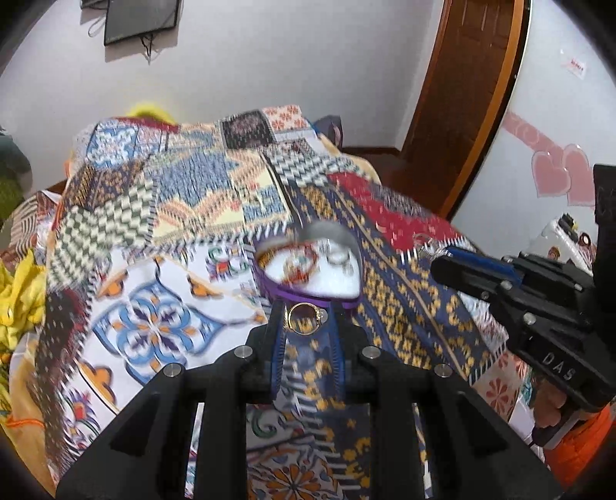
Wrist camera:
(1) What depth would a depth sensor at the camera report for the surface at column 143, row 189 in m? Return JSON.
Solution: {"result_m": 0.271}
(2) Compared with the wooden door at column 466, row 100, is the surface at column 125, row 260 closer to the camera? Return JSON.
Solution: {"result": true}
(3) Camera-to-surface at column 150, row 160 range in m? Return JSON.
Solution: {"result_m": 0.406}
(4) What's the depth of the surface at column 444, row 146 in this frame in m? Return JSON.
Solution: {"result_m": 1.553}
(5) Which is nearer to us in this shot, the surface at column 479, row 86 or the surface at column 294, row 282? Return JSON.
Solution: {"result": "surface at column 294, row 282"}
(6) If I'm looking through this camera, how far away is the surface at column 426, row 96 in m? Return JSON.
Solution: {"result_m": 1.536}
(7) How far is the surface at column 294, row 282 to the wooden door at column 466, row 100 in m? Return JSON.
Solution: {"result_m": 1.942}
